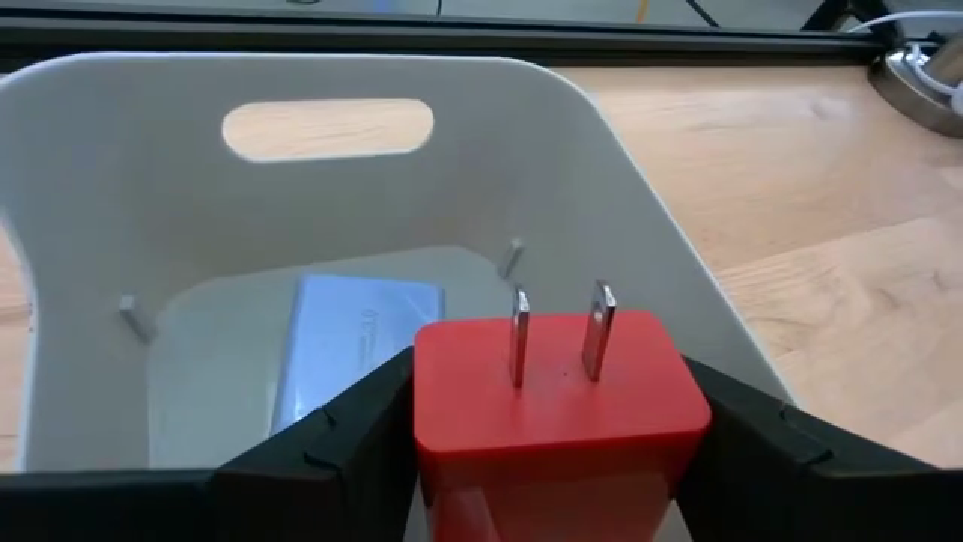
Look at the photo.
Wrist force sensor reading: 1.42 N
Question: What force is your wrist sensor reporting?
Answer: My wrist force sensor is reporting 1.42 N.

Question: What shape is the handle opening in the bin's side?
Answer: A rounded, elongated slot

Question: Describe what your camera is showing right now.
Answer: A red power adapter with two metal prongs is held between black gripper fingers above a pale grey bin that has a blue item inside, on a light wooden surface.

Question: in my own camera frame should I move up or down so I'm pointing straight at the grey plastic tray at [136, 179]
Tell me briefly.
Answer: Up, toward the grey plastic tray at [136, 179].

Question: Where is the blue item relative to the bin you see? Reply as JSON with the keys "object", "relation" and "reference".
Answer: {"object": "blue item", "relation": "in", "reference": "bin"}

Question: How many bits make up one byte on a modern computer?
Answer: Eight bits

